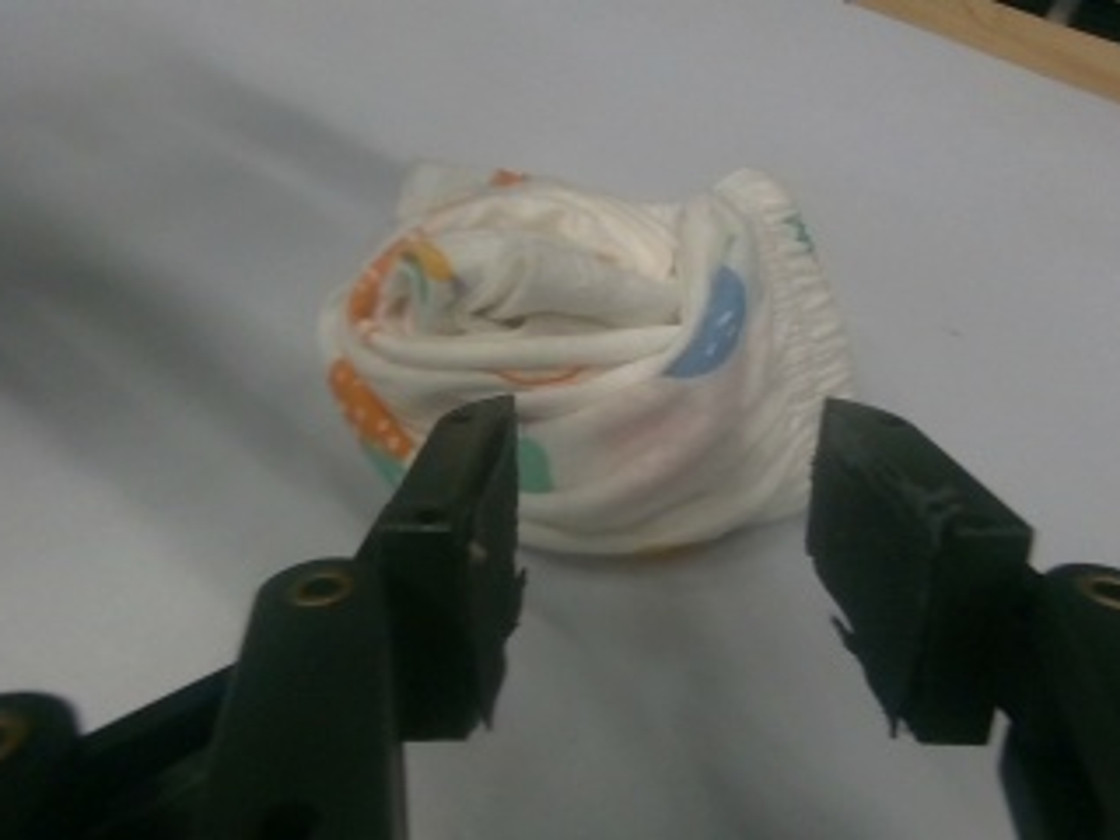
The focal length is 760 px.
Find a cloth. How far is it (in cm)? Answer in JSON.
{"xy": [638, 313], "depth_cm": 13.5}
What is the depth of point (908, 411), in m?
0.180
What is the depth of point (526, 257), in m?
0.129
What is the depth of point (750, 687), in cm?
13.9
